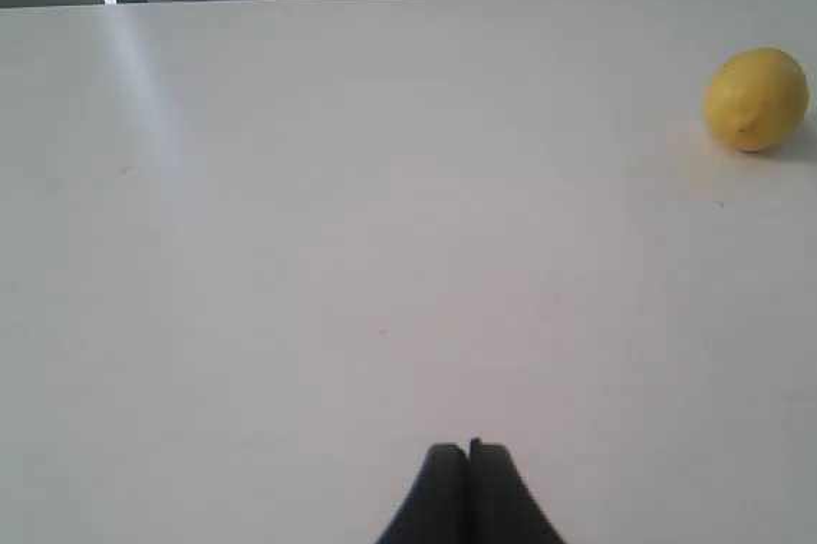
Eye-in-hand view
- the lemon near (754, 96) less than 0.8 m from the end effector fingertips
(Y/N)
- Y
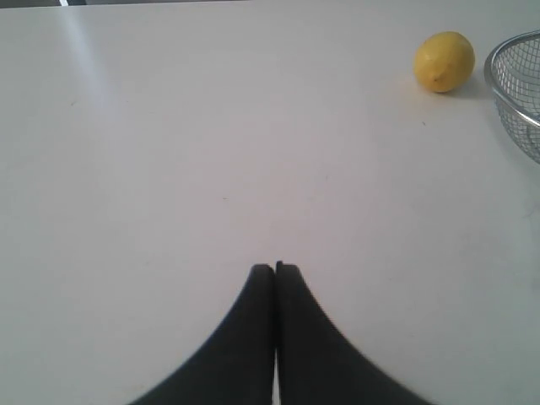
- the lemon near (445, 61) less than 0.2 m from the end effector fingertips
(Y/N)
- N
